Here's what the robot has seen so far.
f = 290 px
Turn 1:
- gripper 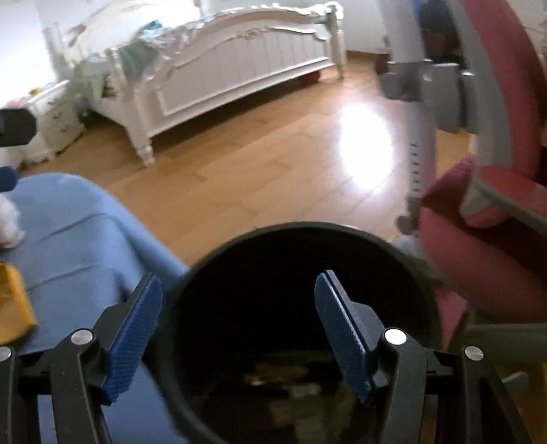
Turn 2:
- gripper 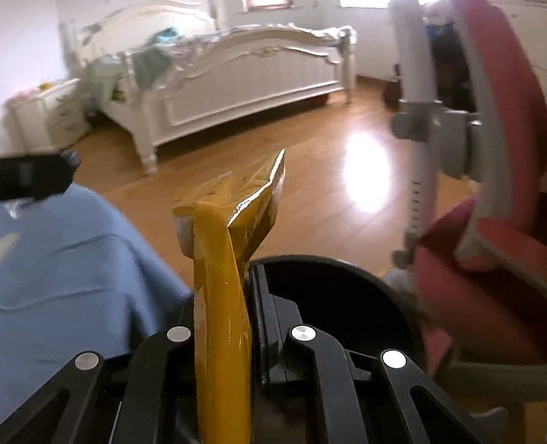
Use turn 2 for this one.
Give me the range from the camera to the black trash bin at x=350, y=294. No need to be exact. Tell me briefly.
Around 0.4 metres.
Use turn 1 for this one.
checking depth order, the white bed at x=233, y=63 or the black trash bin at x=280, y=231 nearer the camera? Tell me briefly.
The black trash bin, I think.
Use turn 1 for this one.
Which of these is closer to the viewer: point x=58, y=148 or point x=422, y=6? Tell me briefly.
Looks like point x=422, y=6.
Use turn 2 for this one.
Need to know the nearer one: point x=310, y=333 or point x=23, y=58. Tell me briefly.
Looks like point x=310, y=333.
